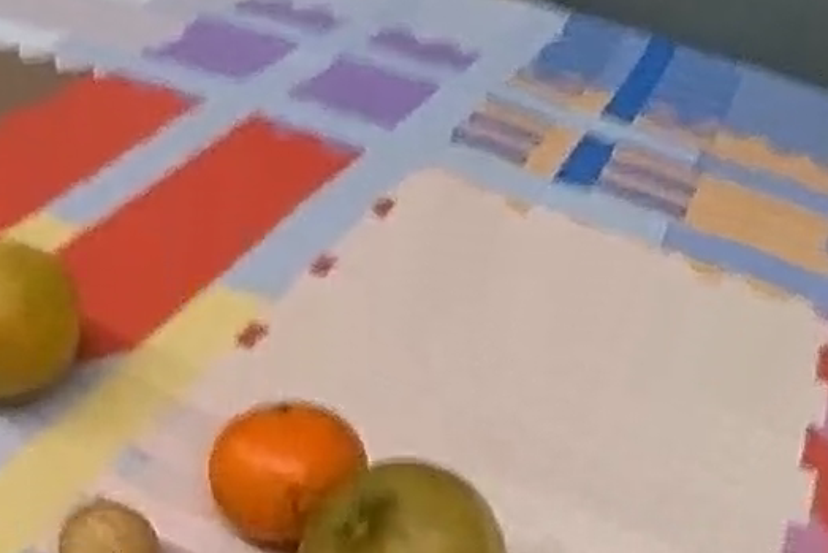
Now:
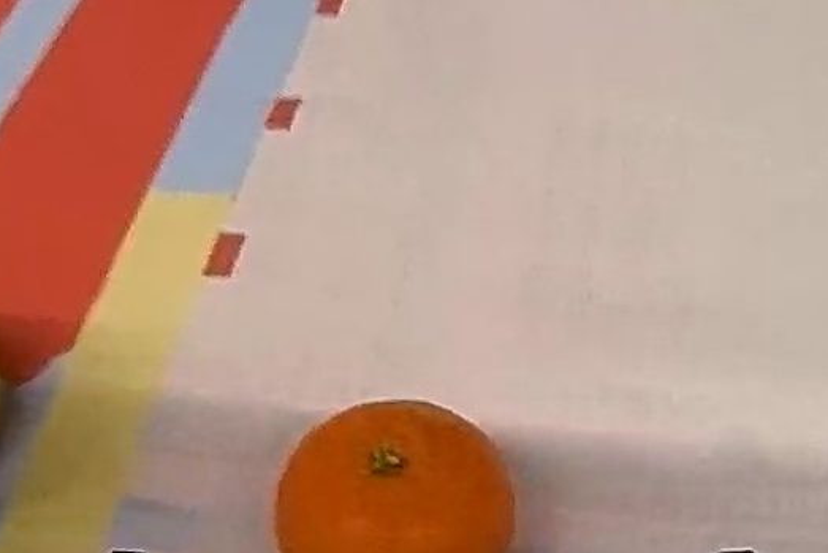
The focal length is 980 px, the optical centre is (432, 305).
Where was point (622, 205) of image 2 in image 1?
[531, 390]
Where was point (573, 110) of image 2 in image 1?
[522, 324]
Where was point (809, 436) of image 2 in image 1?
out of view
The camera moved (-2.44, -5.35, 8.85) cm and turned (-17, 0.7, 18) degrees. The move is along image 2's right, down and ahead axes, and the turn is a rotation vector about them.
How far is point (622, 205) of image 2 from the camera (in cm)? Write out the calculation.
Match in image 1: (531, 390)
Lens distortion: small
With the camera's turn undone = (531, 390) rotated by (17, -0.7, -18) degrees = (497, 67)
Disparity in y = 67 - 205 = -138 px
Pixels from centre = 67 - 305 = -238 px
Depth = (focal length · move down - pixels from centre · move ahead) / disparity = (980 · (-5.35) - (-238) · 8.85) / (-138) = (-5243 - (-2106.3)) / (-138) = -3136.7 / (-138) = 22.7 cm
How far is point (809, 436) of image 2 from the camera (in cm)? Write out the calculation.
Match in image 1: out of view, so can't triangulate
Depth by eye ≈ 19.0 cm
